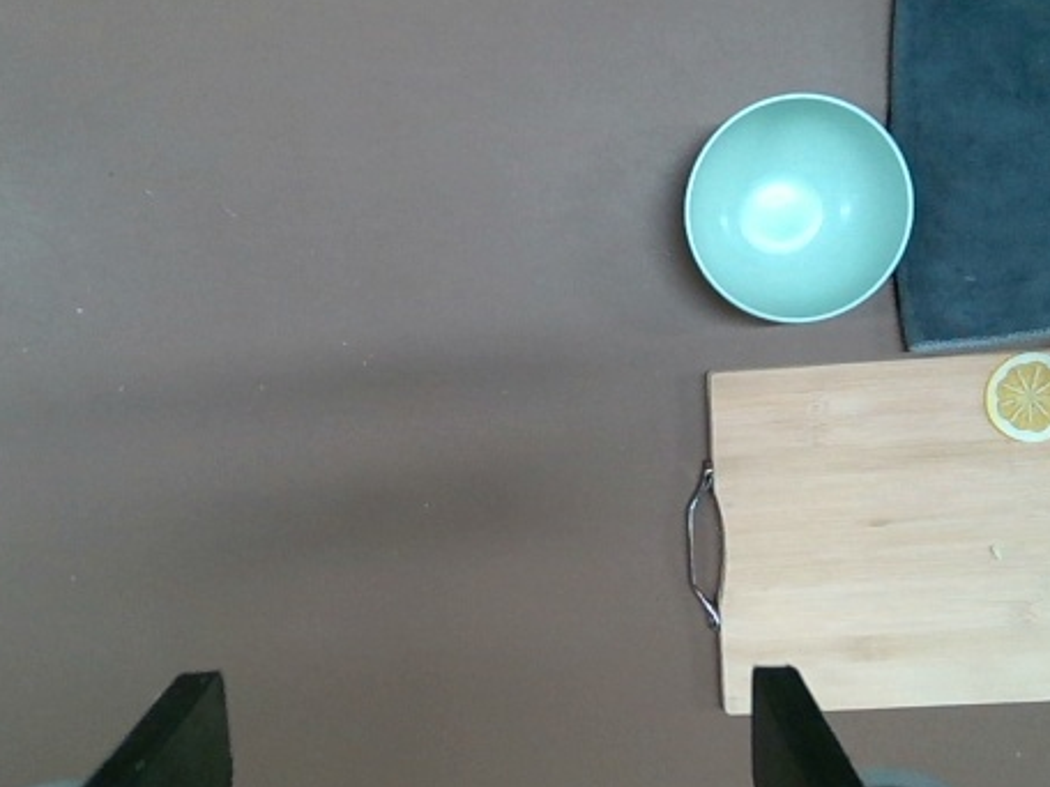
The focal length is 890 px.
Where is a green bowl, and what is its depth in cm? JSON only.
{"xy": [797, 210], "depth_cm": 56.2}
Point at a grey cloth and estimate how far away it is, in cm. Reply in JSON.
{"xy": [993, 148], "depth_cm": 55.8}
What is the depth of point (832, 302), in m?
0.534
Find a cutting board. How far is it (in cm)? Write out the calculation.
Location: (917, 541)
Endpoints: (963, 355), (977, 702)
Span in pixels = sqrt((977 - 963)**2 + (702 - 355)**2) = 347 px
Real span ~ 23.5 cm
Distance from the camera = focal length * real span / span in pixels = 890 * 23.5 / 347 = 60.3 cm
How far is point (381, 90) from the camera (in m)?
0.574
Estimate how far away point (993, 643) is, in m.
0.588
